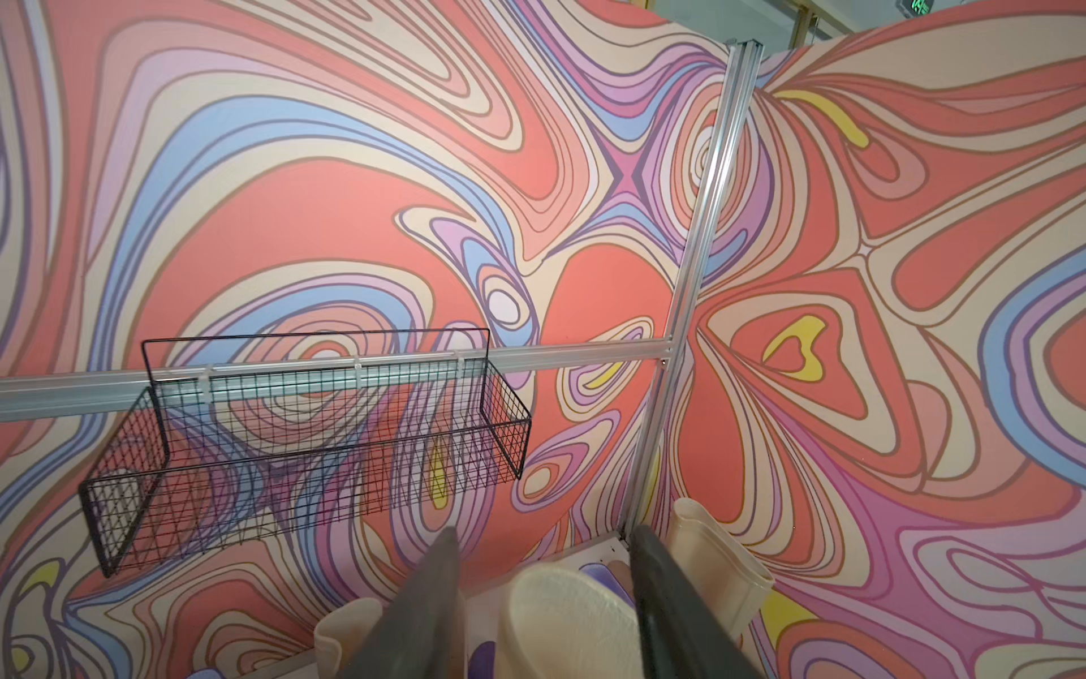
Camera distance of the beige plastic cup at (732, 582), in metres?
roughly 0.542 m
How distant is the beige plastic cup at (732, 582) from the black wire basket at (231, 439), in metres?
roughly 0.696 m
